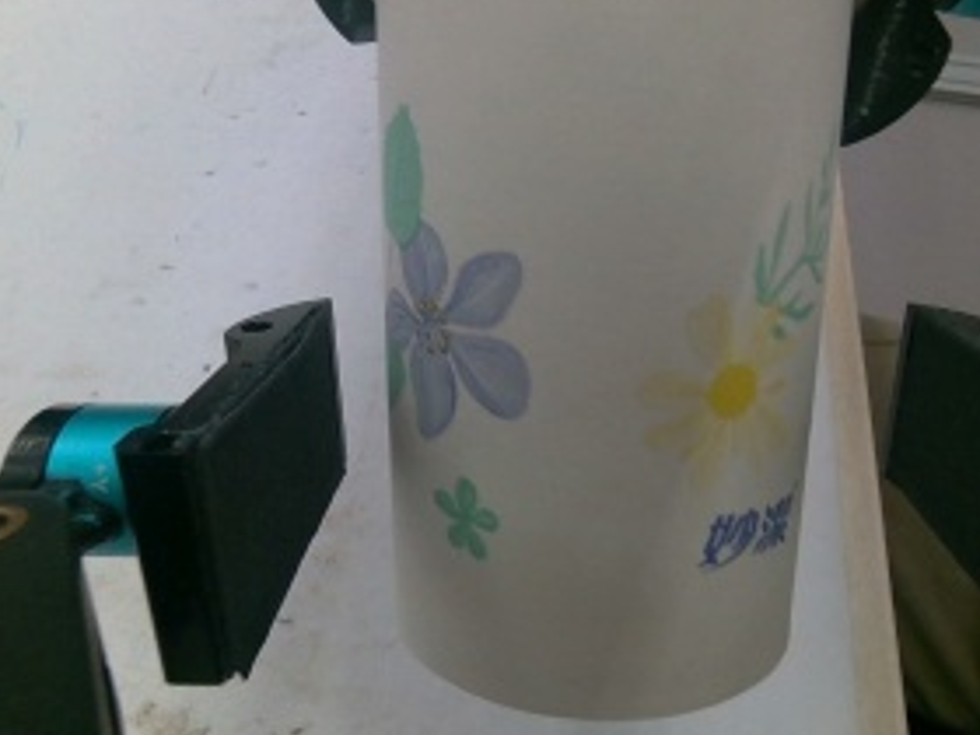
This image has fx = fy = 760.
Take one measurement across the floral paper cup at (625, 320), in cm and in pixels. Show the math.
Physical size ≈ 5.1 cm
Edges: (386, 320), (820, 320)
Apparent size = 820 - 386 = 434 px
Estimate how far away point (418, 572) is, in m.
0.094
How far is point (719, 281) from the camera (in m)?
0.079
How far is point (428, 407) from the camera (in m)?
0.088
